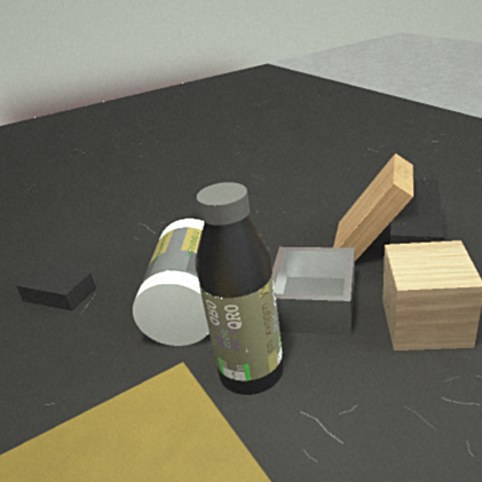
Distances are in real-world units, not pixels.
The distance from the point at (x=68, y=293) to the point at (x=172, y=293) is 13.3 centimeters.
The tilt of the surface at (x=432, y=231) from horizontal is 2 deg.
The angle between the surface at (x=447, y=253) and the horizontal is 0 deg.
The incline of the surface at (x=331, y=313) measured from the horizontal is 90 deg.
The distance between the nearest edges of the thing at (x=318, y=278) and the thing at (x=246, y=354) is 1.9 centimeters.
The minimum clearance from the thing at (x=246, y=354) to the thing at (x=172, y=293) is 1.6 centimeters.
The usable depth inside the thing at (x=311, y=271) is 2.9 centimeters.
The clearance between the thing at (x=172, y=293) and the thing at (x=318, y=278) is 3.9 centimeters.
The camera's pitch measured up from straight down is 59 deg.
